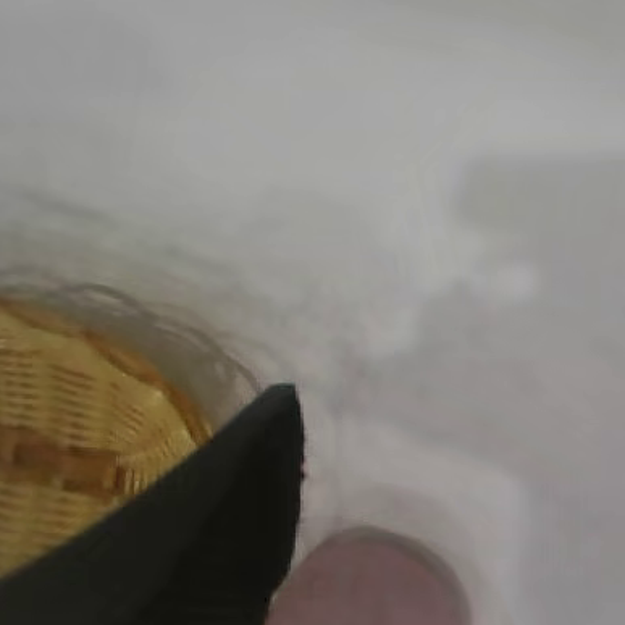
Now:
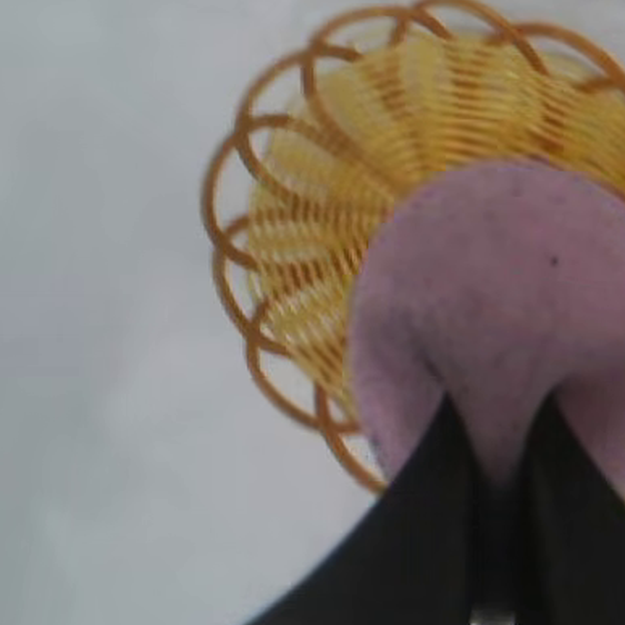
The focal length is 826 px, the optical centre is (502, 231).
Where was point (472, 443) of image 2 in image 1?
on the gripper
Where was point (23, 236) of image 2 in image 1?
out of view
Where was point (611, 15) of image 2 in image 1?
[55, 227]
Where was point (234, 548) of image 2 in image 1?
out of view
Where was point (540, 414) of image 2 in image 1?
on the gripper
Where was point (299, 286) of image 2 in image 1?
out of view
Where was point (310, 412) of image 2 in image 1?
out of view
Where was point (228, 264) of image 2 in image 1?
out of view
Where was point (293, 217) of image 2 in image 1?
out of view
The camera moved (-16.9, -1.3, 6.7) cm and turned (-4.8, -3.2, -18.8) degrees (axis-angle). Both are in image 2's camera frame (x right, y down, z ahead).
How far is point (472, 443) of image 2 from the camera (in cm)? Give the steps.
Match in image 1: it moves with the camera, so can't triangulate
Depth by eye ≈ 10.1 cm
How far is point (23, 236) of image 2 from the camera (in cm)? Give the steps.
Match in image 1: out of view, so can't triangulate
Depth by eye ≈ 27.2 cm
